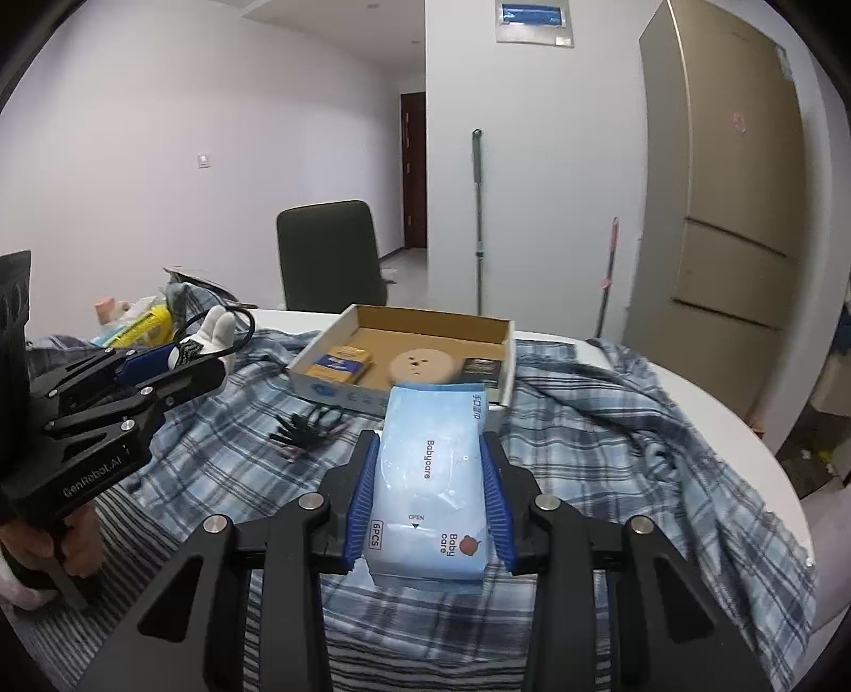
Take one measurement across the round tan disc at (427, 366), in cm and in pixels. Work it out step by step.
Physical size: about 8.2 cm
Edges: (389, 366), (456, 366)
Size in pixels = 456 - 389 = 67 px
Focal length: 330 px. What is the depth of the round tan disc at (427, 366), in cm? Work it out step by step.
Distance from the camera = focal length * physical size / size in pixels = 330 * 8.2 / 67 = 40.4 cm
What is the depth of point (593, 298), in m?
1.310
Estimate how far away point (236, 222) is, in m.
1.743
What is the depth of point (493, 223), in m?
1.318
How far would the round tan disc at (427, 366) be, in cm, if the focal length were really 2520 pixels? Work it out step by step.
Distance from the camera = focal length * physical size / size in pixels = 2520 * 8.2 / 67 = 308.4 cm
